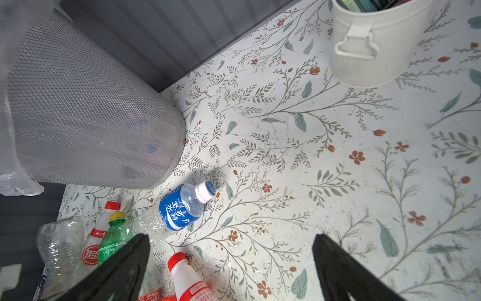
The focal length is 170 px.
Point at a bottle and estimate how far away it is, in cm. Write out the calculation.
Pixel: (179, 209)
Opposite edges: (164, 196), (186, 226)
Apparent span = sqrt((186 - 164)^2 + (226 - 196)^2) = 37 px
Physical span ≈ 5.9 cm
Depth = focal length * physical span / apparent span = 170 * 5.9 / 37 = 27.1 cm
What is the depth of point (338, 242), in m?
0.20
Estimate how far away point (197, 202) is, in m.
0.28
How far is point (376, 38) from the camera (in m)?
0.17
